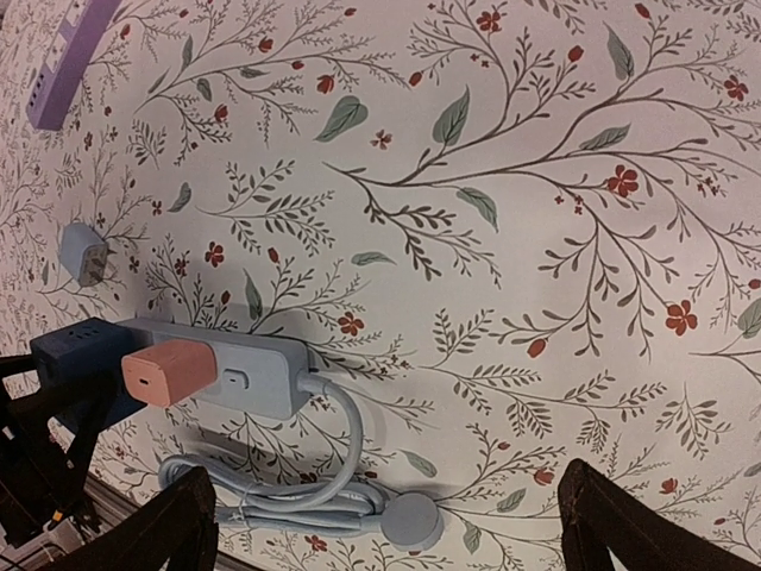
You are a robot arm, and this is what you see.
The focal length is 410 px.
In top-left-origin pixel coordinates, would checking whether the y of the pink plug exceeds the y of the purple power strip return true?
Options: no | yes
yes
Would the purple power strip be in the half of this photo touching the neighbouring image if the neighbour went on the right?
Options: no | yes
no
